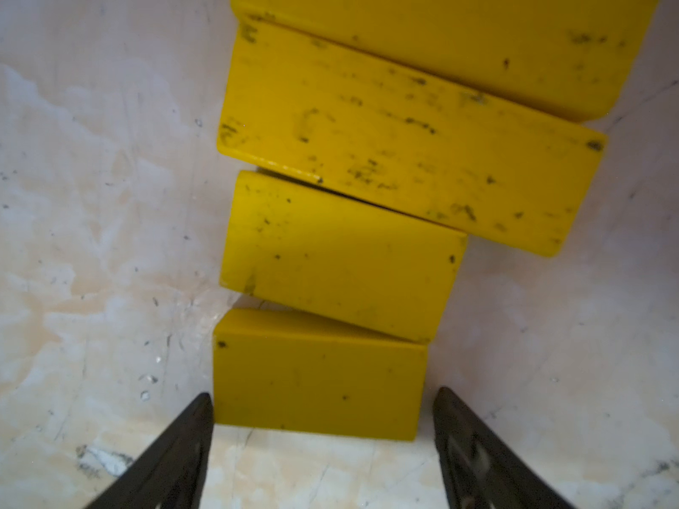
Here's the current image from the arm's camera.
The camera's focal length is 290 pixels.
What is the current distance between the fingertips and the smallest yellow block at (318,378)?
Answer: 22 mm
